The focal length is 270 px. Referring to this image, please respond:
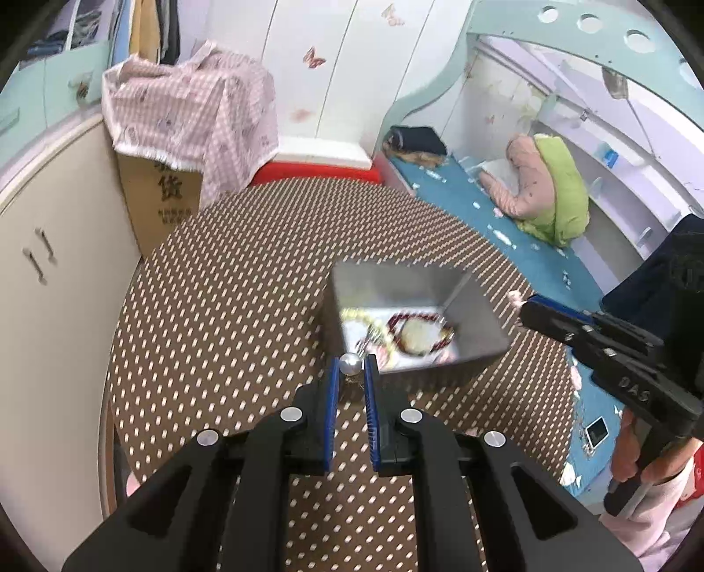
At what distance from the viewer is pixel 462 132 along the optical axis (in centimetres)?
151.9

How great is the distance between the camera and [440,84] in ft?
4.00

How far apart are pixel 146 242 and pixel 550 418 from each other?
1379 millimetres

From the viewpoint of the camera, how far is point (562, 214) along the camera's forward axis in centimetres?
110.9

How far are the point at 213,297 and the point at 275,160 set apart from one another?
1.21m

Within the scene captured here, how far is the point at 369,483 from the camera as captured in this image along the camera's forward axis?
0.570 ft

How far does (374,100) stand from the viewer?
1.31 m

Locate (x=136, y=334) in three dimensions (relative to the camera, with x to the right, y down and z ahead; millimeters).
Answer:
(-204, 37, 195)

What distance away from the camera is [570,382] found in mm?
282

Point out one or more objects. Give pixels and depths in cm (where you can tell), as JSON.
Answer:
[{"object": "round table", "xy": [220, 308], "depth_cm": 24.0}, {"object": "grey metal box", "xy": [482, 308], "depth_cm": 24.0}, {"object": "cream cabinet", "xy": [53, 264]}, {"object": "pearl earring", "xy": [350, 363], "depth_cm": 12.5}, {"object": "red bead bracelet", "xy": [434, 328]}, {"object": "bed", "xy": [506, 229], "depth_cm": 119.7}]

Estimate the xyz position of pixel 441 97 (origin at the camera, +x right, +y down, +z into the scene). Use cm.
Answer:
(55.7, -123.6, 130.9)

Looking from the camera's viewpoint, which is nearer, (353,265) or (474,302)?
(353,265)

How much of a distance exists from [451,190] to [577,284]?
0.87 m

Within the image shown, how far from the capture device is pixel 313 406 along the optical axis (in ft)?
0.29

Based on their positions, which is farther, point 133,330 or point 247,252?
point 247,252

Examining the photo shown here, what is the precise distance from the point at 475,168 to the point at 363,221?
1.53 metres

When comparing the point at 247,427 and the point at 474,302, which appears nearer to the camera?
the point at 247,427

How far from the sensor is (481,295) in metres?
0.24
